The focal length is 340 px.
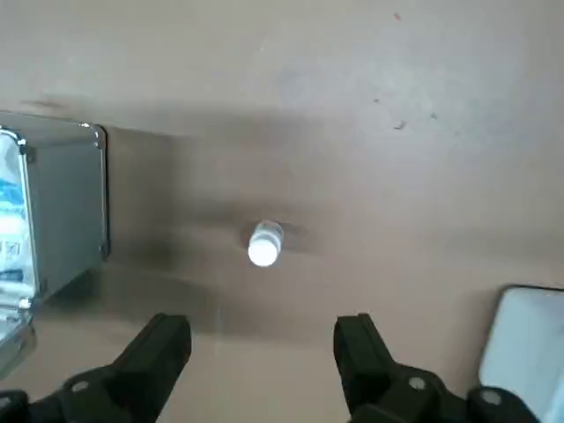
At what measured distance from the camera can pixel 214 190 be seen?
0.390 meters

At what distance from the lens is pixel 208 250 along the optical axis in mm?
412

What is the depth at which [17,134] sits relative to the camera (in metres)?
0.266

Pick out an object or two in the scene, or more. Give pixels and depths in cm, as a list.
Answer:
- white waste bin (529, 344): 33.8 cm
- bottle (264, 245): 34.3 cm

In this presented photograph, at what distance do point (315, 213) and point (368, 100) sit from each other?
5.25 inches

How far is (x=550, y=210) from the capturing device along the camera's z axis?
1.209 ft

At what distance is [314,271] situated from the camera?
16.16 inches

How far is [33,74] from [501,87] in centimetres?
48.9

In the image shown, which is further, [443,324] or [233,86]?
[443,324]

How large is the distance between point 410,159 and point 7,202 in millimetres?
385

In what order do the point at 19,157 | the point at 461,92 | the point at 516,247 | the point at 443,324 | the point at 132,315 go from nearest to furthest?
the point at 19,157
the point at 461,92
the point at 516,247
the point at 443,324
the point at 132,315

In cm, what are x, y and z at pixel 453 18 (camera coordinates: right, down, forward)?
(16.1, -18.8, 32.2)

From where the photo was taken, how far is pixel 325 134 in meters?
0.362

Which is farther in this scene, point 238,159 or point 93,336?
point 93,336

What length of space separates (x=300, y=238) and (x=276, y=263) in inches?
1.73

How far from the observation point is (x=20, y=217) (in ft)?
0.963

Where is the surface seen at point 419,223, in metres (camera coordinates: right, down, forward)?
(0.151, 0.009, 0.384)

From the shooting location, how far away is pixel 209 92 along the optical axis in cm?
35.8
